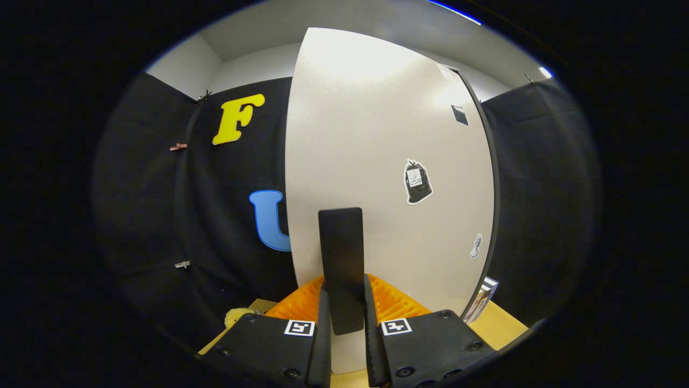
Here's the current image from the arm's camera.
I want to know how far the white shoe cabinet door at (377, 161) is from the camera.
The camera is separated from the white shoe cabinet door at (377, 161) by 17.1 centimetres.

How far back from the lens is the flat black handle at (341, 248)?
In camera coordinates, the flat black handle at (341, 248) has a depth of 12.5 centimetres.

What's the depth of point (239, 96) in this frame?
The z-distance from the camera to point (239, 96) is 65.0 centimetres.

